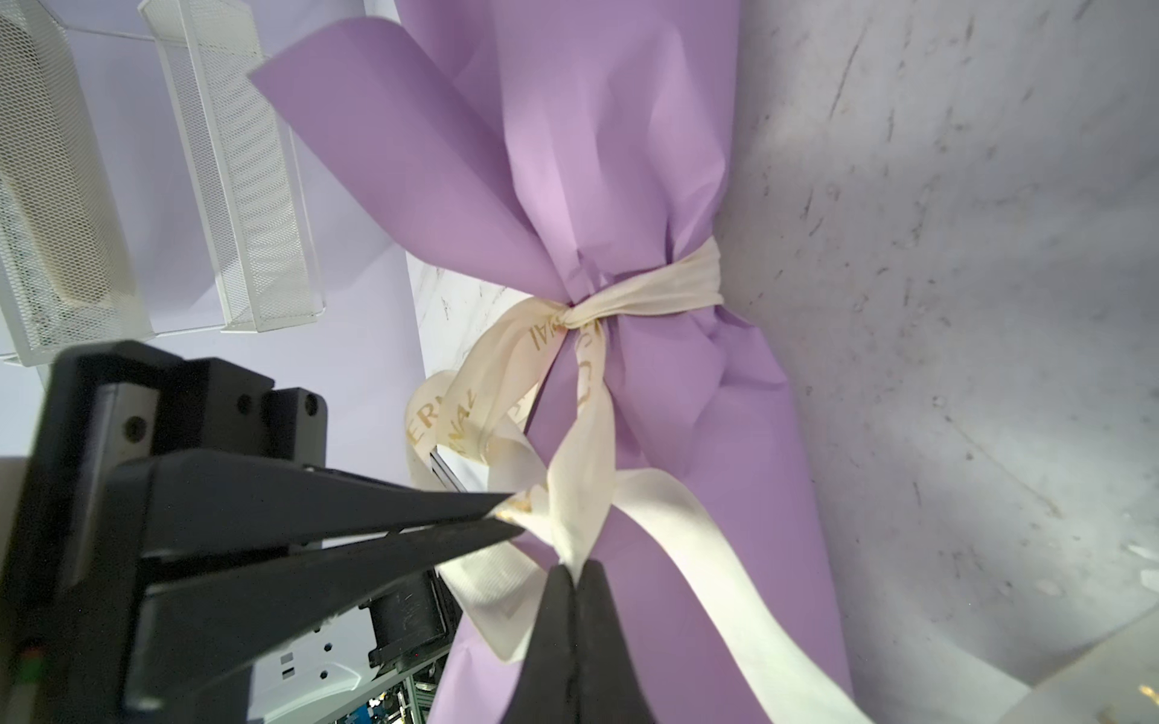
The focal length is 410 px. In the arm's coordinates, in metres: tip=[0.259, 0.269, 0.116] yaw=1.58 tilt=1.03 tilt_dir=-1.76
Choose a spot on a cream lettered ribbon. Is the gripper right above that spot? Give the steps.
Cream lettered ribbon: at (653, 291)
Spot straight below the gripper: (806, 455)
Error right in the image: about -0.025 m
Error up in the image: about 0.056 m
Image right, in the arm's axes = (cos(yaw), sin(yaw)) = (cos(1.58), sin(1.58)) = (-0.009, 1.000)
Image up, in the arm's axes = (-sin(yaw), cos(yaw)) = (-1.000, -0.009)
Move = error right * image right + error up * image up = -0.025 * (-0.009, 1.000) + 0.056 * (-1.000, -0.009) = (-0.056, -0.026) m
New position = tip + move = (0.259, 0.269) + (-0.056, -0.026) = (0.203, 0.243) m
Distance to move = sqrt((-0.056)^2 + (-0.026)^2) = 0.062 m
Lined up (within 0.02 m)? 0.062 >= 0.02, so no
